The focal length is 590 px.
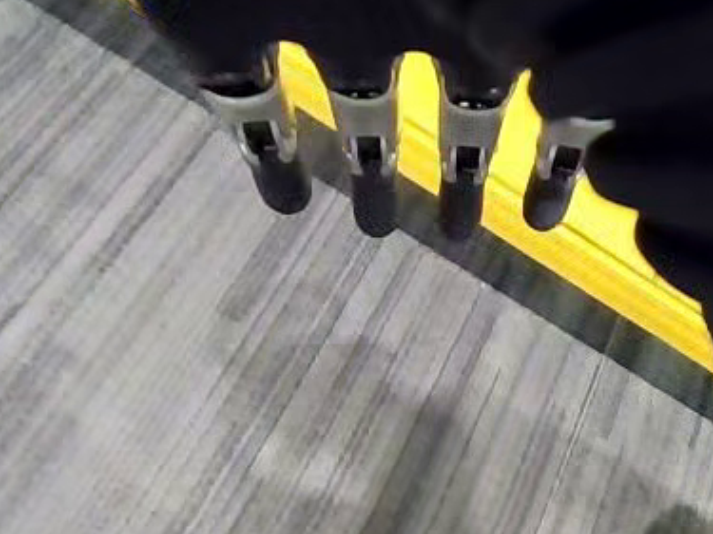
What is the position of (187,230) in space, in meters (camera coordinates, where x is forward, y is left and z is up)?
(0.652, 0.171, 0.034)

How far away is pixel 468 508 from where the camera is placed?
602 millimetres

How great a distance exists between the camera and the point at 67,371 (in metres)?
0.587

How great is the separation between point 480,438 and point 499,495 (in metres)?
0.066

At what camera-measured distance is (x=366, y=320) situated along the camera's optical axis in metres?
0.653

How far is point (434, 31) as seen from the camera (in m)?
0.075

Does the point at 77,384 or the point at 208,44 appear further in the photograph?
the point at 77,384

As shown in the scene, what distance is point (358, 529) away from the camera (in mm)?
577

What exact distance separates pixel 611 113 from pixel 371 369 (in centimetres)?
58.9

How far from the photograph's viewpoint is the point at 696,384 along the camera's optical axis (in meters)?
0.705

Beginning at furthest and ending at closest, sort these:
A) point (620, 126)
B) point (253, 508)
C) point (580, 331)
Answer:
point (580, 331), point (253, 508), point (620, 126)

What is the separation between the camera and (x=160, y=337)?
2.004 feet

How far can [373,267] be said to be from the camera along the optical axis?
675mm

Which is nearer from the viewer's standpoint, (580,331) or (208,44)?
(208,44)

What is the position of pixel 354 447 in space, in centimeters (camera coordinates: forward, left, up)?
(60.4, 0.4, -18.8)

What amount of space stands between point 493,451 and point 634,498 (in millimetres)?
190

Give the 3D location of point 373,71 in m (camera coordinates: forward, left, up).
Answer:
(0.116, -0.004, 0.035)

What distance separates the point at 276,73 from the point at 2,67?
66.9 centimetres

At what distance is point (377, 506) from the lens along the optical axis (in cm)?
58.7

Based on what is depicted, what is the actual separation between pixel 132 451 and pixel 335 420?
0.189 metres

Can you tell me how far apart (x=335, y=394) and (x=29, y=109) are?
414 mm

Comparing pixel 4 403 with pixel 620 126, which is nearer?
pixel 620 126

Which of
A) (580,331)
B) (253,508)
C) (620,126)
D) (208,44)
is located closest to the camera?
(620,126)
